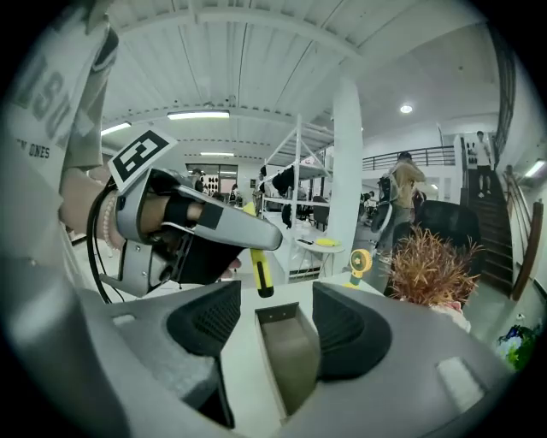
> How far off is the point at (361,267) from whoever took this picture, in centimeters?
36
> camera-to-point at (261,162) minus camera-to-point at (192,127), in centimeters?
260
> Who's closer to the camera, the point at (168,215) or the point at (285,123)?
point at (168,215)
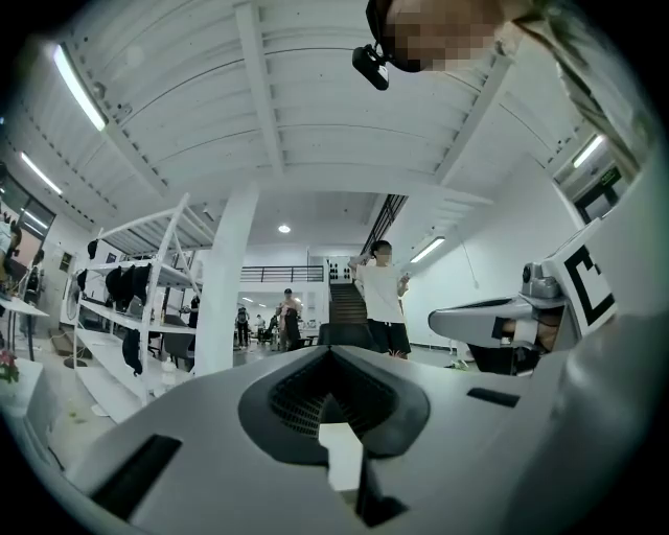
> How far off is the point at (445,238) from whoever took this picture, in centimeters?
308
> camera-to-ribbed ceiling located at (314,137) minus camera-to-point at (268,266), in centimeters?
-296
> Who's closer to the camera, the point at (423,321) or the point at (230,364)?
point at (230,364)
